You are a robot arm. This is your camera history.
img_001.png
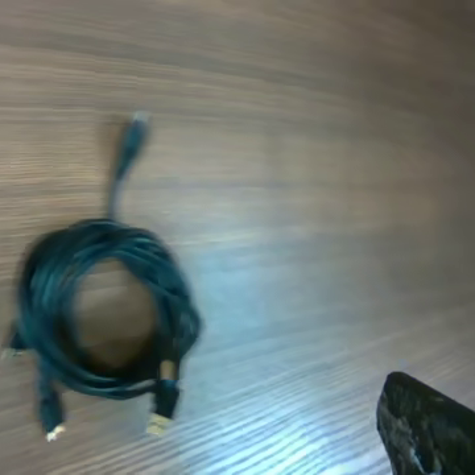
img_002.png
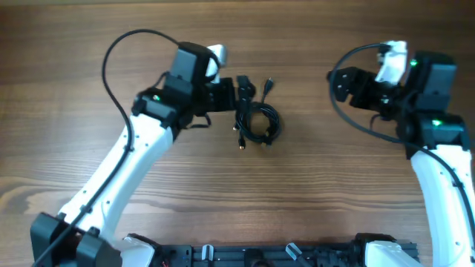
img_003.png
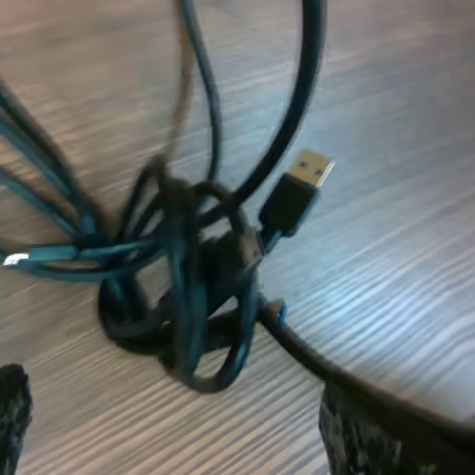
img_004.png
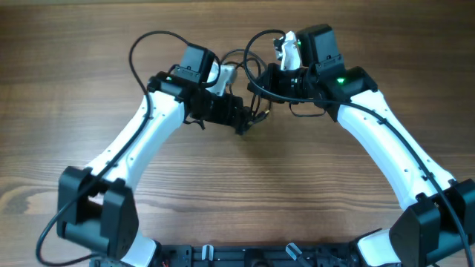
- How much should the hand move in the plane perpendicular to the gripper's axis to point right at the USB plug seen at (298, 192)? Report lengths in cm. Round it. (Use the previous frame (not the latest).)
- Correction is 4cm to the right and 2cm up.
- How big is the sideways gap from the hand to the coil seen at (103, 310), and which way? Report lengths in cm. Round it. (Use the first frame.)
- Should be 5cm to the left.
